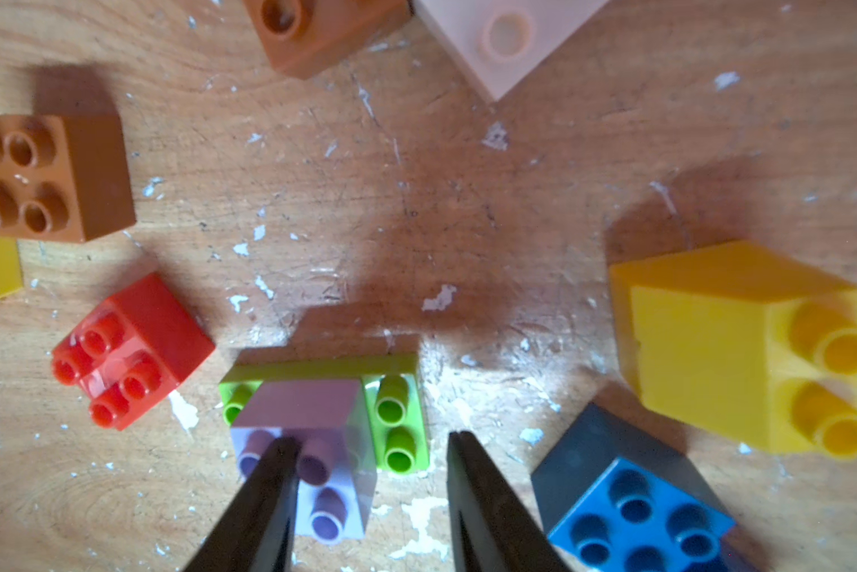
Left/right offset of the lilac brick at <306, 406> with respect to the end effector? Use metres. 0.018m to the left
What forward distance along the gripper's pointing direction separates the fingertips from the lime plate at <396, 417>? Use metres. 0.011m
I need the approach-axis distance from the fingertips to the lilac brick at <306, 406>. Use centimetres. 0.8cm
